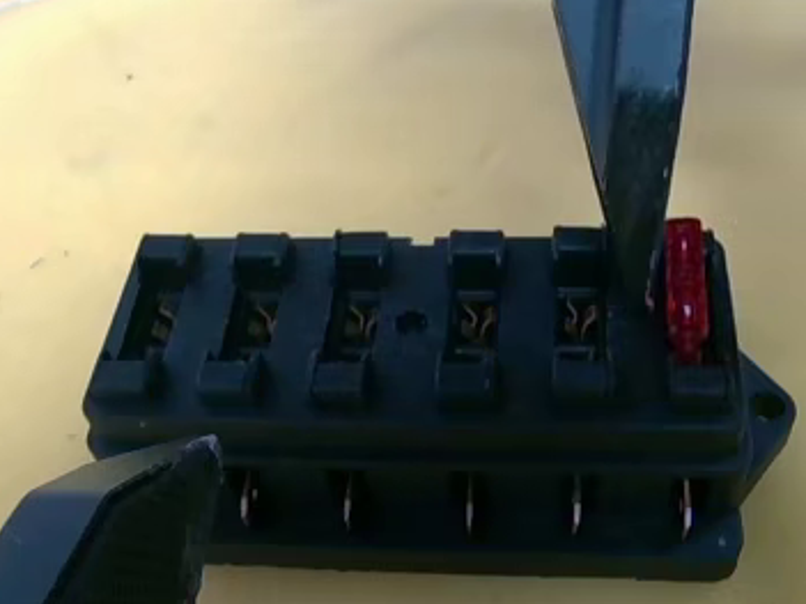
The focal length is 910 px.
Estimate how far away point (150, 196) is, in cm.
18.8
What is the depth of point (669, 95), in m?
0.105
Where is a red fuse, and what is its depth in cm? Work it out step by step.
Pixel: (685, 258)
Opposite edges: (683, 218), (690, 363)
Apparent size = sqrt((690 - 683)^2 + (363 - 218)^2) = 145 px
Actual size ≈ 2.1 cm
Depth = focal length * actual size / apparent size = 910 * 2.1 / 145 = 13.2 cm
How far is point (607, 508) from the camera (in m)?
0.129
